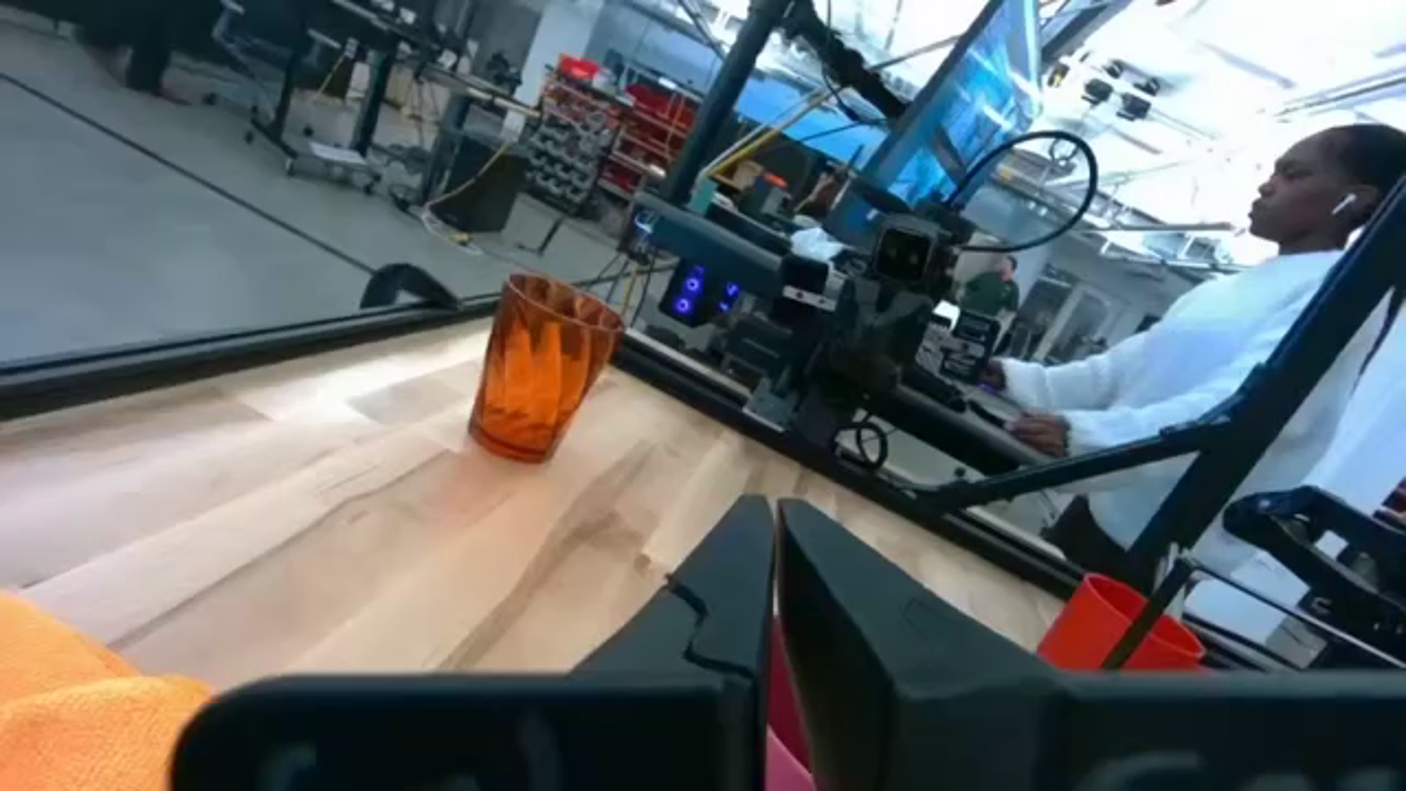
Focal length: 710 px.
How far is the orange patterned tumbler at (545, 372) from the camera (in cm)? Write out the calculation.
True span ≈ 7.4 cm
Opposite edges: (486, 355), (590, 385)
Span in the image = √((590 - 486)² + (385 - 355)²) = 108 px
Distance from the camera = focal length · true span / span in the image = 710 · 7.4 / 108 = 48.6 cm
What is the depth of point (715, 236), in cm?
120.2
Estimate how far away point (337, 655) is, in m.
0.282
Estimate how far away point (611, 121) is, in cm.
485.0
